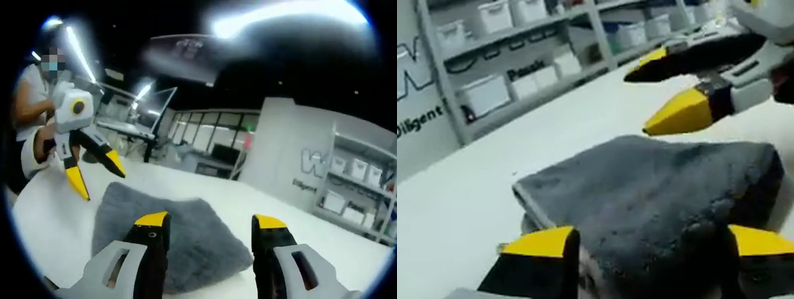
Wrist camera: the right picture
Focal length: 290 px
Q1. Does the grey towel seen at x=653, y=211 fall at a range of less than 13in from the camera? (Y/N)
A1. Y

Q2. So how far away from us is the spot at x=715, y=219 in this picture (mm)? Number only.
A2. 144

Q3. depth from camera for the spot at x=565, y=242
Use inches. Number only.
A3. 4.1

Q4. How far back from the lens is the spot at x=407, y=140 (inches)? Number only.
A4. 90.1

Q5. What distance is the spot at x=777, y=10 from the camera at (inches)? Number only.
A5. 6.5

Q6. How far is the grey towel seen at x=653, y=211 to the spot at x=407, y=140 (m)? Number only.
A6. 2.803

